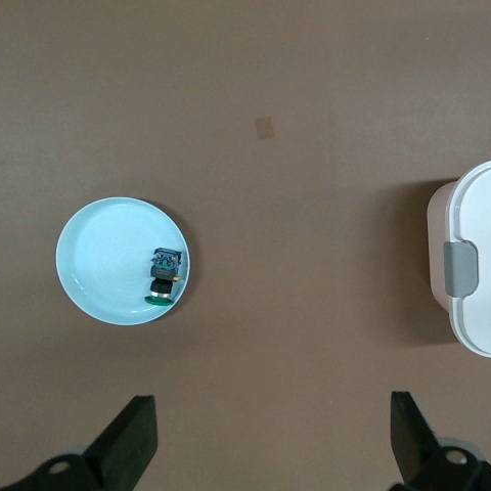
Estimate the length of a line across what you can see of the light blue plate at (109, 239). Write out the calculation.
Physical size ≈ 18.4 cm
Opposite edges: (123, 197), (123, 324)
Apparent size = 324 − 197 = 127 px
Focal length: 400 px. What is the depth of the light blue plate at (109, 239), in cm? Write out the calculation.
Distance from the camera = focal length × physical size ÷ apparent size = 400 × 18.4 ÷ 127 = 58.0 cm
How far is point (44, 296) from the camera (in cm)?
57.7
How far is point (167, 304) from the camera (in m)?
0.568
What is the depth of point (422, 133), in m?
0.582
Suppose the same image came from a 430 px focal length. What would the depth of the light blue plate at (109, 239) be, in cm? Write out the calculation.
Distance from the camera = focal length × physical size ÷ apparent size = 430 × 18.4 ÷ 127 = 62.3 cm
